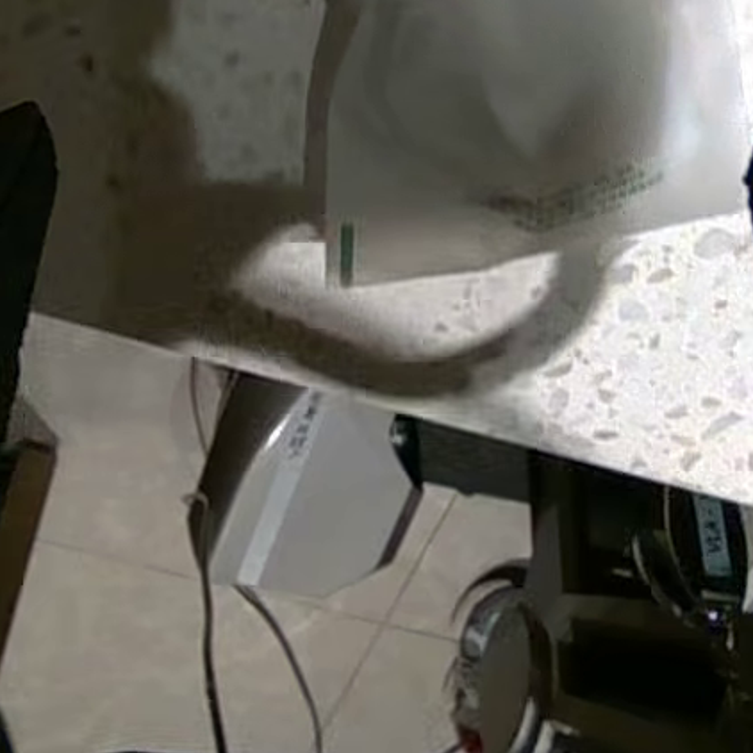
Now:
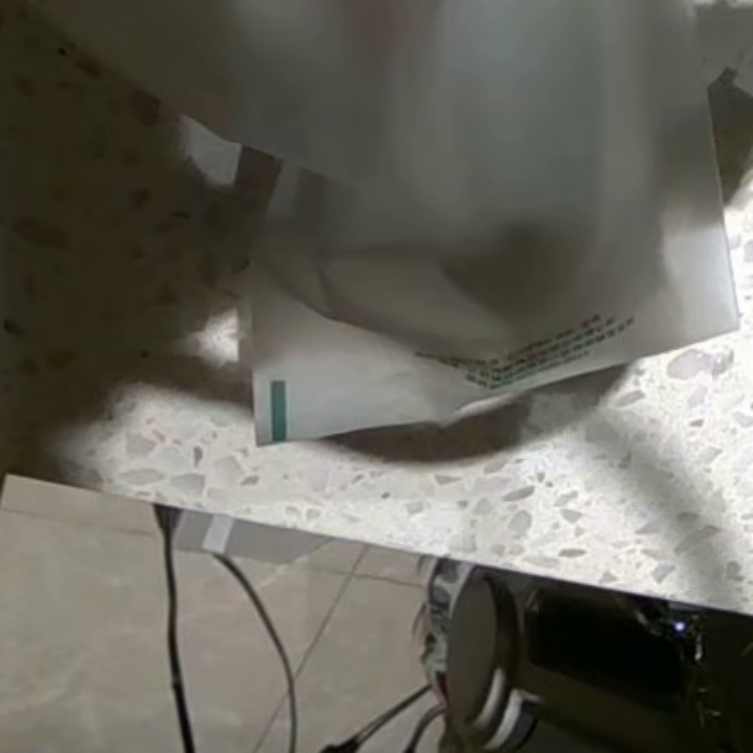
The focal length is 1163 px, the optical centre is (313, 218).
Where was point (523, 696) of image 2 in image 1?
[555, 727]
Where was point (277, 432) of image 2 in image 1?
[344, 279]
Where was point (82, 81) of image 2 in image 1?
out of view
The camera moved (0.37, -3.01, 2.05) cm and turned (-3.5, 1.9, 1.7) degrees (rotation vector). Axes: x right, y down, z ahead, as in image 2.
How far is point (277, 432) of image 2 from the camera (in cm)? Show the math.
Match in image 1: (344, 279)
Lens distortion: small
Corrected for the turn = (344, 279) rotated by (3.5, -1.9, -1.7) degrees = (306, 208)
Disparity in y = 208 − 432 = -224 px
Pixels from centre = 208 − 218 = -10 px
Depth = (focal length × move down − pixels from centre × move ahead) / disparity = (1163 × (-3.01) − (-10) × 2.05) / (-224) = (-3500.63 − (-20.5)) / (-224) = -3480.13 / (-224) = 15.5 cm
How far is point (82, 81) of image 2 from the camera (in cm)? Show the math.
Match in image 1: out of view, so can't triangulate
Depth ≈ 13.7 cm
